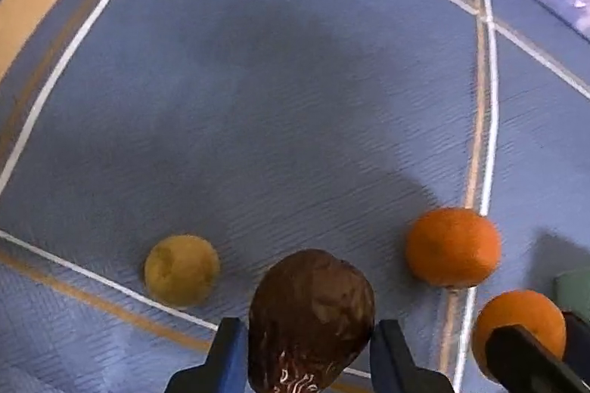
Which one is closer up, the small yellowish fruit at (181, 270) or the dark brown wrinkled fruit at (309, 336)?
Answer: the dark brown wrinkled fruit
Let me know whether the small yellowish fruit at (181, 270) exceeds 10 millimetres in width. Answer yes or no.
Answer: yes
